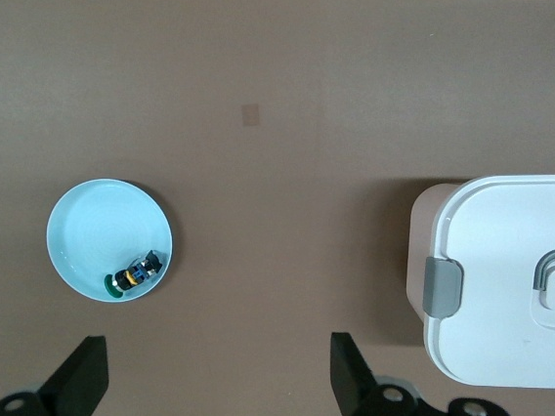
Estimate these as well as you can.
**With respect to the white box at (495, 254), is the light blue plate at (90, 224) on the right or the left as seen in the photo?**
left

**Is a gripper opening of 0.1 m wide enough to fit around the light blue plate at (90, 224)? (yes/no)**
No.

